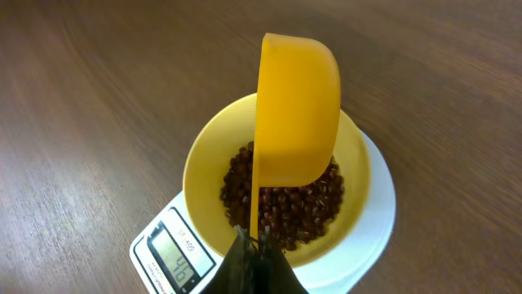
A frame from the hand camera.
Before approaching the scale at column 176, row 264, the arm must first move 7.0 centimetres left and 11.1 centimetres down.
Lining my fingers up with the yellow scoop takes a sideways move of 1.6 centimetres right.
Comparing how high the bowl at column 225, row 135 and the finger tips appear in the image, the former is higher.
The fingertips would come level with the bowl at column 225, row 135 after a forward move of 11.6 centimetres.
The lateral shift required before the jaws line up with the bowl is 2.6 centimetres left.
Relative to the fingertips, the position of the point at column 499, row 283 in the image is lower.
